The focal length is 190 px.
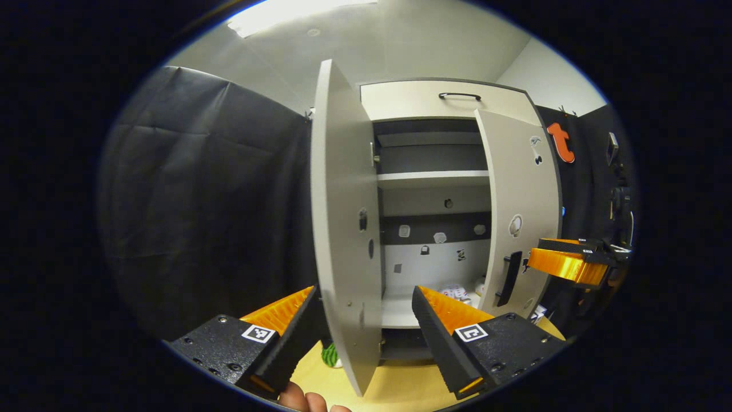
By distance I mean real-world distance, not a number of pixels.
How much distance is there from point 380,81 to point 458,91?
21.2 centimetres

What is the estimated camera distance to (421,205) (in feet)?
2.128

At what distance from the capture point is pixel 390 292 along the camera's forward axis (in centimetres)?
62.5

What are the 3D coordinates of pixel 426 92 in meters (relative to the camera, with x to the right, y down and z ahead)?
(0.153, -0.327, 0.354)

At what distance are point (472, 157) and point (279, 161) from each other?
765mm

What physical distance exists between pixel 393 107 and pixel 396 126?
0.062 m

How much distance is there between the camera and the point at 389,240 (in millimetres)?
672

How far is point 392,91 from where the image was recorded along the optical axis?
37.3 centimetres

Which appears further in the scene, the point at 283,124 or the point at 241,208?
the point at 283,124

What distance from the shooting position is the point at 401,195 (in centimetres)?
66.2

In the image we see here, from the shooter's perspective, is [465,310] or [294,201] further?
[294,201]

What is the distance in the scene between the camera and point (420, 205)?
25.57 inches

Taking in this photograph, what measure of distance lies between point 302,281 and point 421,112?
0.878 m

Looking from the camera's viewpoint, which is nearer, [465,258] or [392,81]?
[392,81]

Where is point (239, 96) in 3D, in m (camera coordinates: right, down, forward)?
(-0.443, -0.444, 0.405)

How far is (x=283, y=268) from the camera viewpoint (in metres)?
0.664

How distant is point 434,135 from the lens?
0.494 metres

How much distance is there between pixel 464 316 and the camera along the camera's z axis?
0.082 meters

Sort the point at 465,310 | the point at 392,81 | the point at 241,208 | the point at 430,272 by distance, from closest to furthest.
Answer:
the point at 465,310 → the point at 392,81 → the point at 241,208 → the point at 430,272

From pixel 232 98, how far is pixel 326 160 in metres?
0.601

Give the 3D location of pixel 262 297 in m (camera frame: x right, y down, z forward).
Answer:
(-0.384, 0.379, 0.527)

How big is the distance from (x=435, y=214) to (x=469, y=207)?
13.9cm

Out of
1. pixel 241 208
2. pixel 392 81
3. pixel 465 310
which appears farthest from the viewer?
pixel 241 208
